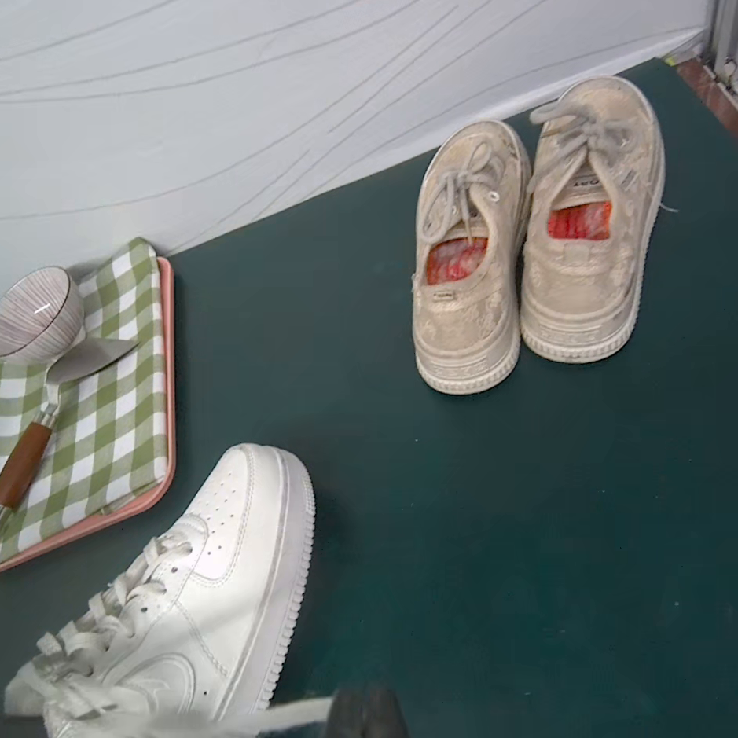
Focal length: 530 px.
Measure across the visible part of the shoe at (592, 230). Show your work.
True span ≈ 21.5 cm
Opposite edges: (586, 361), (600, 77)
Apparent span = sqrt((600 - 586)^2 + (361 - 77)^2) = 284 px
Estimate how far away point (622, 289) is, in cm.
35.5
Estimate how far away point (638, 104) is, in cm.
39.9
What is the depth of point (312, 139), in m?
0.552
